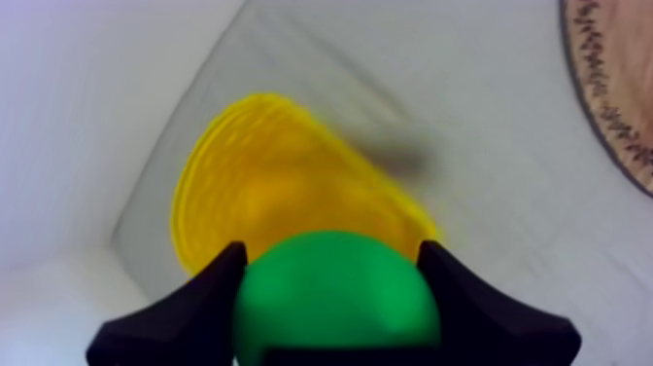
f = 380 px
Q1. Which one is farther, camera-wise: the spot at pixel 94,279 or the spot at pixel 616,240?
A1. The spot at pixel 94,279

Q2. Find the depth of the yellow basket at 254,186. Use cm.
A2. Approx. 39.4 centimetres

Q3. Which one is more distant from the lens: the spot at pixel 506,169 or the spot at pixel 376,217?
A3. The spot at pixel 376,217

Q4. Find out if the spot at pixel 430,212 is farther than 20 centimetres from the camera
A4. Yep

Q5. For this image, determine the depth of the spot at pixel 183,84. Use cm.
A5. Approx. 44.8 centimetres

Q6. 19 centimetres — is the spot at pixel 14,240 closer than that to the camera?
A6. Nope

